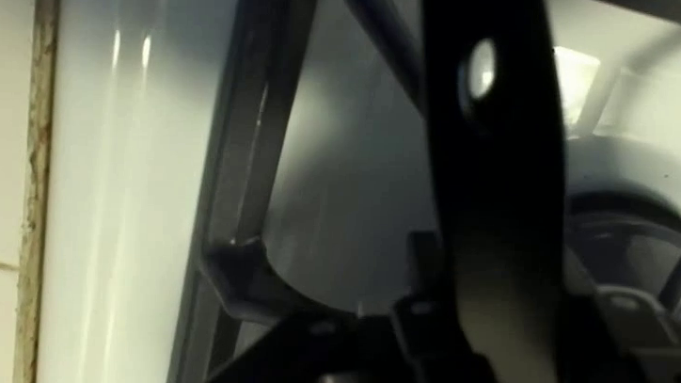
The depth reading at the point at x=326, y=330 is 0.116 meters.
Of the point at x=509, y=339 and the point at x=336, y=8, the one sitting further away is the point at x=336, y=8.
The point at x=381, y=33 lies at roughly 0.153 meters from the camera.
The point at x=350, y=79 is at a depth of 0.197 meters.
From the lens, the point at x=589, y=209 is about 0.218 meters away.
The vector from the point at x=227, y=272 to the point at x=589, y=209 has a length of 0.115 meters.
